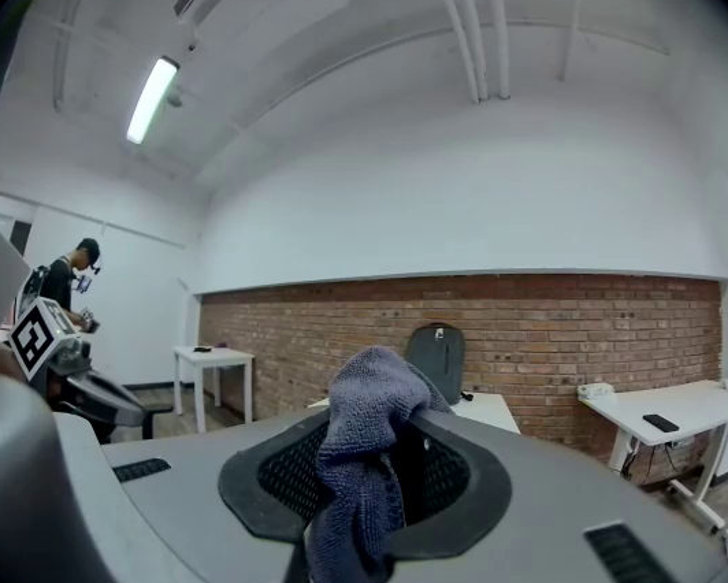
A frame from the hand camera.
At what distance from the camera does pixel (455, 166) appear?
1.136 m

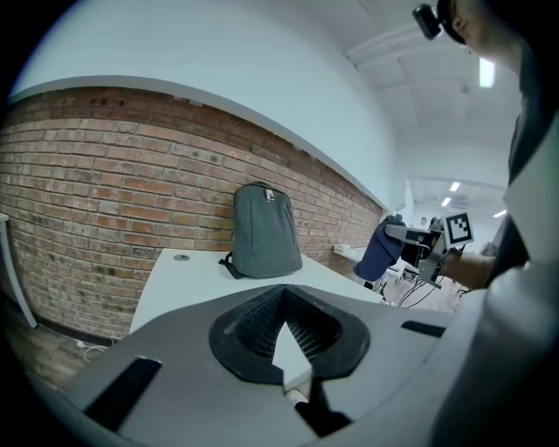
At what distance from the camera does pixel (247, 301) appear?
0.078 m

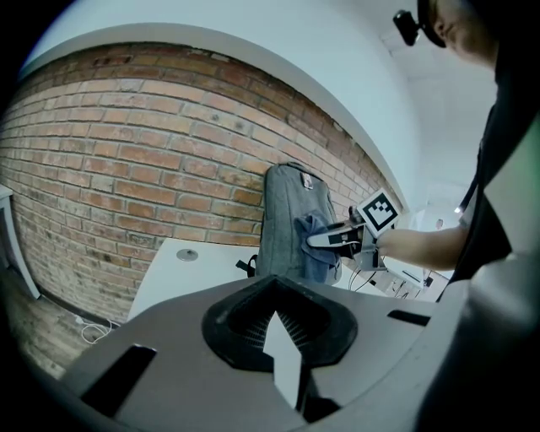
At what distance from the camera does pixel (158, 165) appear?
0.306 m

